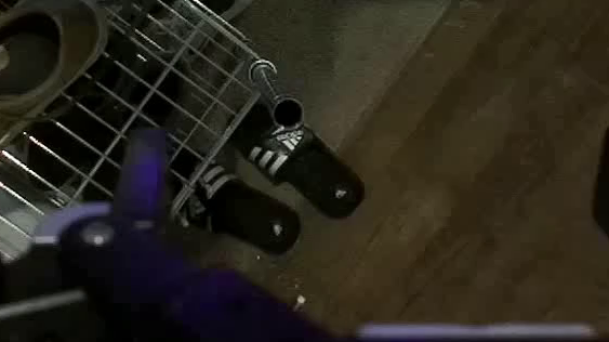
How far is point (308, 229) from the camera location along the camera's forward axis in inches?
61.23

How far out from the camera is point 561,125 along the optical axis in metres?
1.570

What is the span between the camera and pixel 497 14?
1.513 metres

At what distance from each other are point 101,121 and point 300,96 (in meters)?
0.679

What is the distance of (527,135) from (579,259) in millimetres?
268

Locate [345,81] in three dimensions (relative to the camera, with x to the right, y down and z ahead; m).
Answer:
(0.076, -0.170, 1.505)

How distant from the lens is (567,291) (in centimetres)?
163.8

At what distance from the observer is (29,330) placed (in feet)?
0.367

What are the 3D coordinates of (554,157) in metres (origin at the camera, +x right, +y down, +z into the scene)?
(0.478, -0.030, 1.581)

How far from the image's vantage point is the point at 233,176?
56.86 inches

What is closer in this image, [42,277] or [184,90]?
[42,277]

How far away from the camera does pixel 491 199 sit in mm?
1585

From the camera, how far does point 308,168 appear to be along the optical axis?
141.9 cm

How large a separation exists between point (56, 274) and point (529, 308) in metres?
1.617

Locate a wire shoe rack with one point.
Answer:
[190,64]

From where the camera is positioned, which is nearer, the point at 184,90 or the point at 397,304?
the point at 184,90

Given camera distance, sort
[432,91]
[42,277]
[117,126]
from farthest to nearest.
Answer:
[432,91] > [117,126] > [42,277]

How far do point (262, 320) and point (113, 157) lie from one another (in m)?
0.860
